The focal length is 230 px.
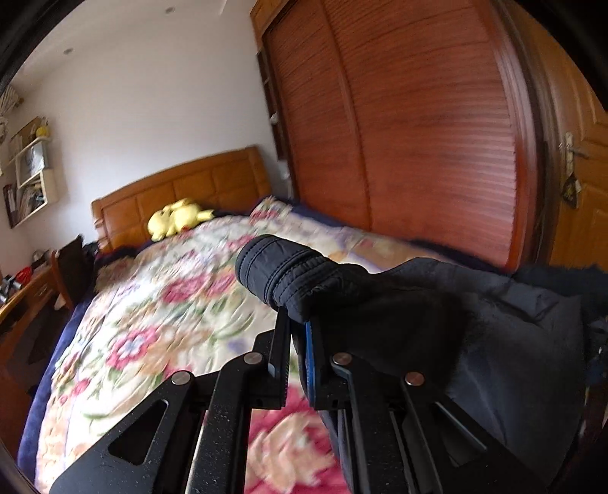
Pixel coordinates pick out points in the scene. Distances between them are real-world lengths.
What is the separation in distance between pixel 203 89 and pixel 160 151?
22.09 inches

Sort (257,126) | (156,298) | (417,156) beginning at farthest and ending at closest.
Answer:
(257,126), (156,298), (417,156)

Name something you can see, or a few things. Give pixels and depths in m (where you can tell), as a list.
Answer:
- wooden headboard [189, 189]: 1.479 m
- black jacket [436, 311]
- slatted wardrobe [418, 133]: 0.599 m
- yellow plush toy [176, 222]: 1.317 m
- floral bedspread [159, 304]: 0.724 m

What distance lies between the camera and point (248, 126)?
5.118 ft

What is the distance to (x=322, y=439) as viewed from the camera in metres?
0.271

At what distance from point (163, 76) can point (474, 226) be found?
205.2cm

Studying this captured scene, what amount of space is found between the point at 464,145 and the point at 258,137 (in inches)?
59.03

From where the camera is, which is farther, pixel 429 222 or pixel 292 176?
pixel 292 176

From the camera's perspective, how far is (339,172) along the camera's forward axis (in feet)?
3.509

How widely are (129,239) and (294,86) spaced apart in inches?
57.47

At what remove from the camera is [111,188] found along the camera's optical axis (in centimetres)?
123.4

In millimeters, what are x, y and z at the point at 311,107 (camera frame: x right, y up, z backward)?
(71, 772, -1037)

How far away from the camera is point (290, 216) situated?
1.284m

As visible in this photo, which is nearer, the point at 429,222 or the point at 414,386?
the point at 414,386

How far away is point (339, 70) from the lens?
0.740m

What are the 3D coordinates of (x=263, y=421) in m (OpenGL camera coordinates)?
(-0.056, -0.270, -0.314)

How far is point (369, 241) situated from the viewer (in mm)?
696

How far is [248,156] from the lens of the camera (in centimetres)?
161.6
